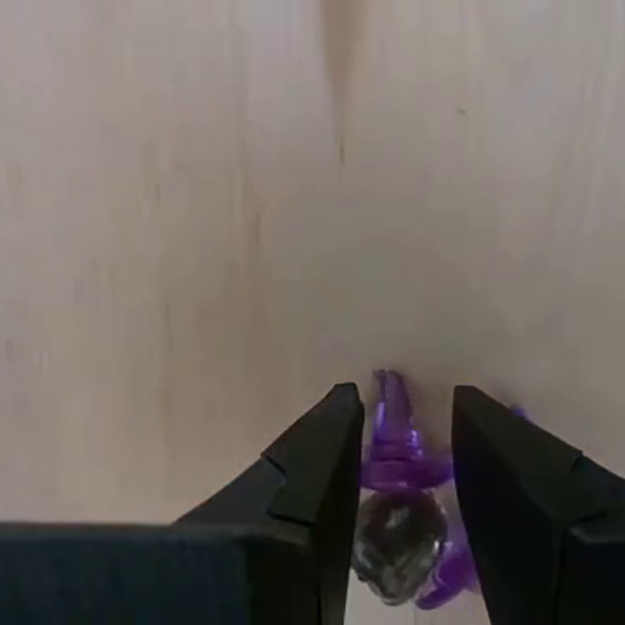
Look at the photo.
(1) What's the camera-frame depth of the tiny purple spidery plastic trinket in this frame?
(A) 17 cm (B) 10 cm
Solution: (B)
